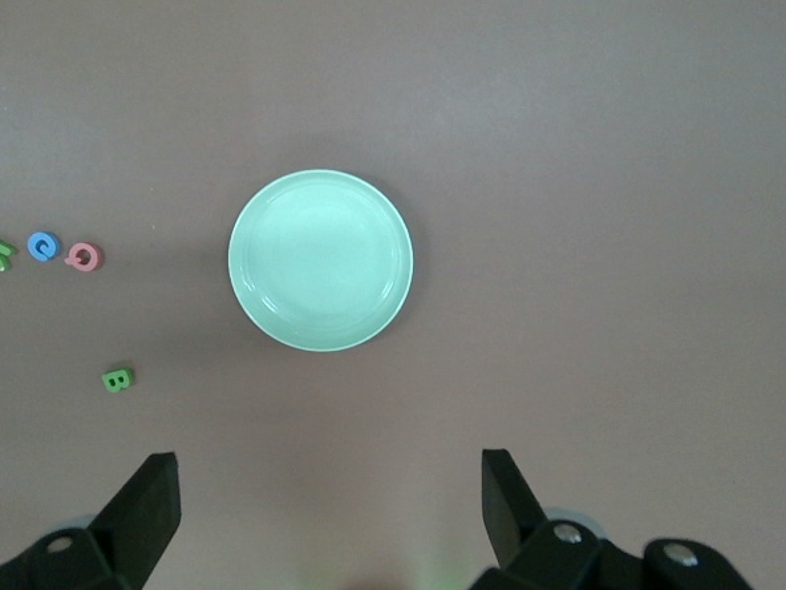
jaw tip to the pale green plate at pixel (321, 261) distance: 42 cm.
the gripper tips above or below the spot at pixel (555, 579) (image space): Above.
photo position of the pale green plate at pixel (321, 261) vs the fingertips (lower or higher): Higher.
